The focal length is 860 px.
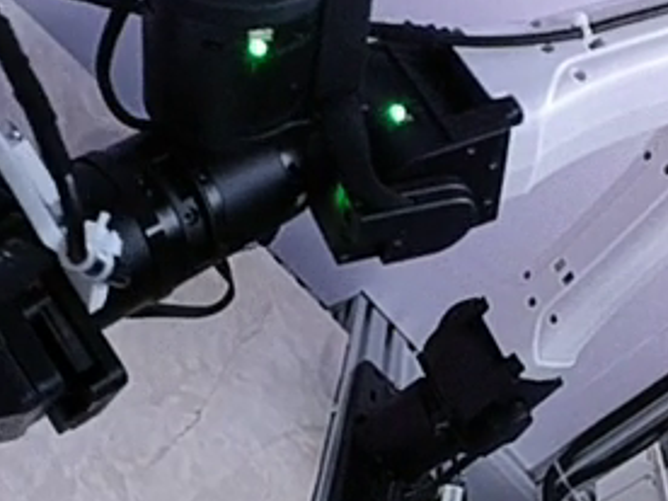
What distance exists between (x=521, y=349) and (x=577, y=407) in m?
0.336

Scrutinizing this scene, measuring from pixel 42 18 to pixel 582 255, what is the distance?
1.626 ft

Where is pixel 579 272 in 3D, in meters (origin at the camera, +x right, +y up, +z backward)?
(0.157, -0.013, -0.534)

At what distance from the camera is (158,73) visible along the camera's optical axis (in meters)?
0.263

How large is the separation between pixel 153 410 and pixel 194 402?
41 mm

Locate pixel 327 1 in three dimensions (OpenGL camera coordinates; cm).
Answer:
(0.0, 7.4, -24.7)

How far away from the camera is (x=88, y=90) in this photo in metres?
0.653

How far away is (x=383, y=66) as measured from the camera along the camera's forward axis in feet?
1.085

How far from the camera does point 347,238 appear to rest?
31.8cm

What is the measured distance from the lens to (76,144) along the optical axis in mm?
583

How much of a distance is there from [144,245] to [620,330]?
638 mm

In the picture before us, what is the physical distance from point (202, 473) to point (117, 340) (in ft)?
0.298

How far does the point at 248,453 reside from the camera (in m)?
0.509

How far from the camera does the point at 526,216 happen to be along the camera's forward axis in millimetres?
777

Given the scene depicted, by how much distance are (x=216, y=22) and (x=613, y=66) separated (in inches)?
7.70

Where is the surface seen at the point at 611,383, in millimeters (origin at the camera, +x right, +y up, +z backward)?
(283, -131, -831)

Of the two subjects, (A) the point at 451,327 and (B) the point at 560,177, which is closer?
(A) the point at 451,327

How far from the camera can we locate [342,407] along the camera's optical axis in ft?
2.120

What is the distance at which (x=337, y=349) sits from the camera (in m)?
0.700
